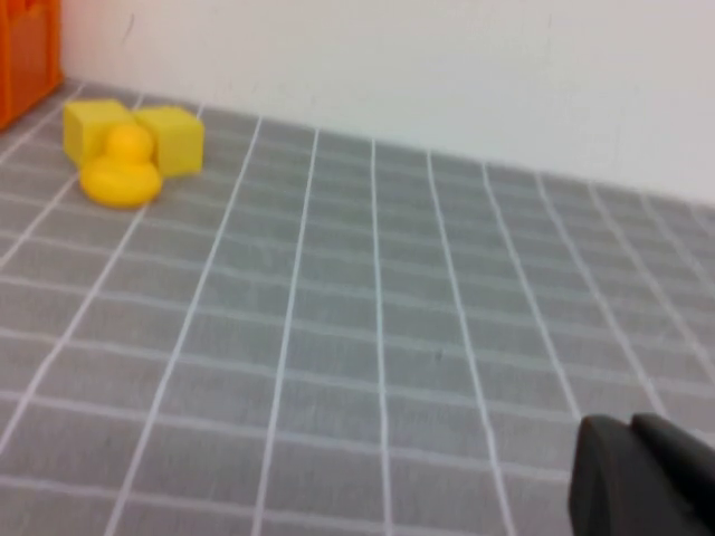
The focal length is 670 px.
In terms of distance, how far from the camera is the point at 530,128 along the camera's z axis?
58.3 cm

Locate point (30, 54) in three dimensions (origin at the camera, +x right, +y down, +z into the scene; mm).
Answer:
(-223, -162, 471)

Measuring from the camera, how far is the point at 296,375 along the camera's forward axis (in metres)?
0.32

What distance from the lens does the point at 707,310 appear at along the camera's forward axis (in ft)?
1.49

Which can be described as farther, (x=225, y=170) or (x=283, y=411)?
(x=225, y=170)

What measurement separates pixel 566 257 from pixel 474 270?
3.32 inches

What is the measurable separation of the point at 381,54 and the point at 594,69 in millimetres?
173

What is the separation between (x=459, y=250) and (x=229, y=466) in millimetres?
250

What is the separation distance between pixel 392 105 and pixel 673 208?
0.874 ft

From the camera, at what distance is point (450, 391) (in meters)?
0.33

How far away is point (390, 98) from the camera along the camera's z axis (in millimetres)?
568

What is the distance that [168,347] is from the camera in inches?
12.60

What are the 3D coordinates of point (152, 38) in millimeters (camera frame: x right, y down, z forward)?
(-160, -199, 544)

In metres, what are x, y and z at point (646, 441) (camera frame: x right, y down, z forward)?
(0.042, 0.022, 0.097)

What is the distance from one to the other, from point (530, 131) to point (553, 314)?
0.23 meters

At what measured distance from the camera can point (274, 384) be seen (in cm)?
31.3

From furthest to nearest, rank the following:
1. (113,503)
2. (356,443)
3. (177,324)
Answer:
(177,324), (356,443), (113,503)

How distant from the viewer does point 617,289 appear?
0.46 metres

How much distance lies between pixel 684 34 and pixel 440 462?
0.43m

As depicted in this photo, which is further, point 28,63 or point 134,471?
point 28,63

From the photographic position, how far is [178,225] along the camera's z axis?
0.42m

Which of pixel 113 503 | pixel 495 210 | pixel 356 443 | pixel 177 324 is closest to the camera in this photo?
pixel 113 503

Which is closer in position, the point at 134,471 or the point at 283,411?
the point at 134,471
